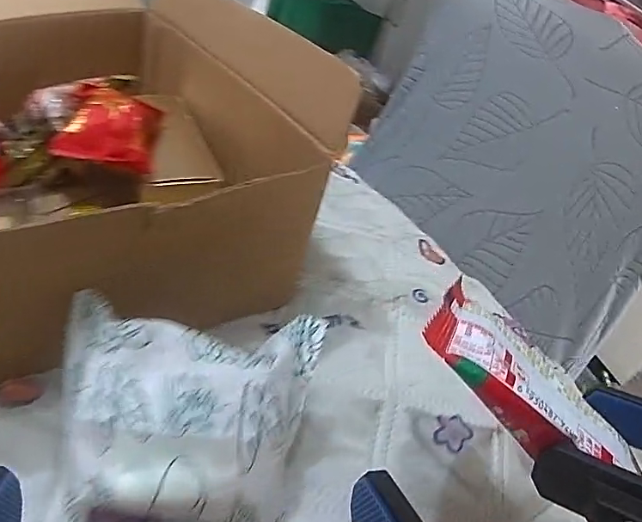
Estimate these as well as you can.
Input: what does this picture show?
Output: it shows a gripper's view of a cardboard box, a patterned pouch and a red packet on a white quilted cloth.
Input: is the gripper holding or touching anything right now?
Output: yes, the gripper at the right edge seems to have a long shiny packet between its jaws.
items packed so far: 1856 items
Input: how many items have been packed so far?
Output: 1856 items have been packed so far.
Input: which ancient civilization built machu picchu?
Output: the inca
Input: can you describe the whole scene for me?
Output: an open cardboard box with some shiny wrapped items inside sits on a white quilted cloth with small printed designs. in front of it is a white pouch with a grey-green pattern, and on the right a red and white packet is by a gripper's dark fingertips. behind that is a grey surface with a leaf pattern, and there's something green in the background.
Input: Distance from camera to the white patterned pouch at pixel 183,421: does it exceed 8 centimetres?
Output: yes
